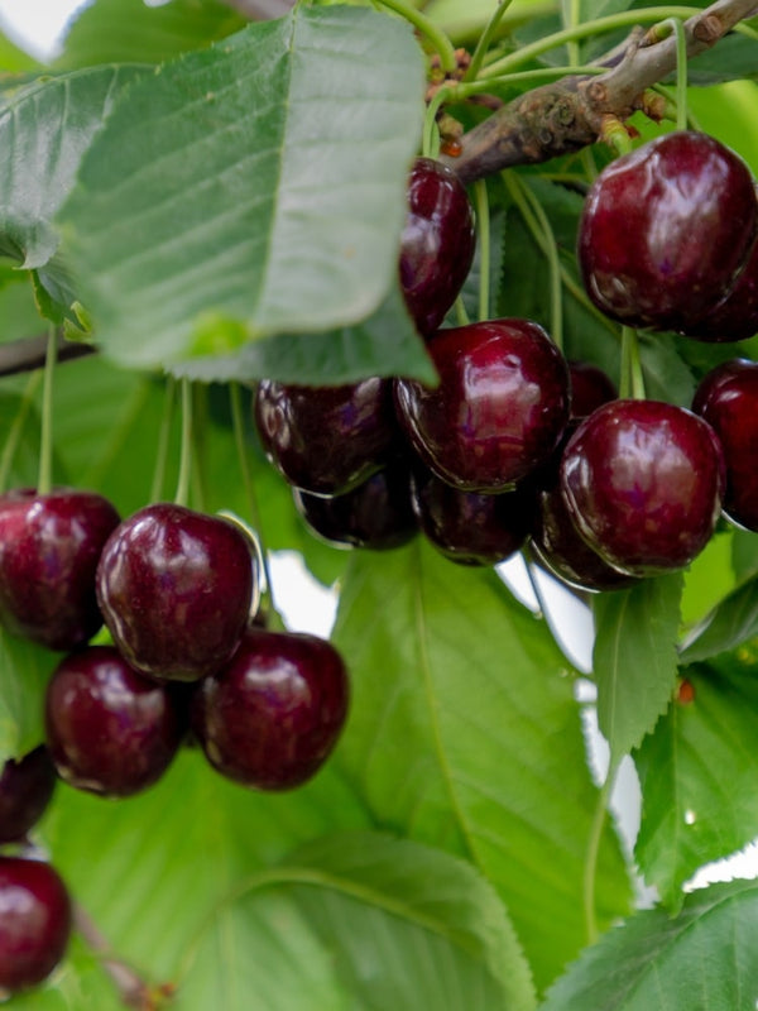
Query: The cherry near (435, 243) — real length? (Unit: mm) Digits only.
Result: 23
Query: What's farther from the viewpoint: the cherry near (435, 243) or the cherry stem near (249, 482)?
Result: cherry stem
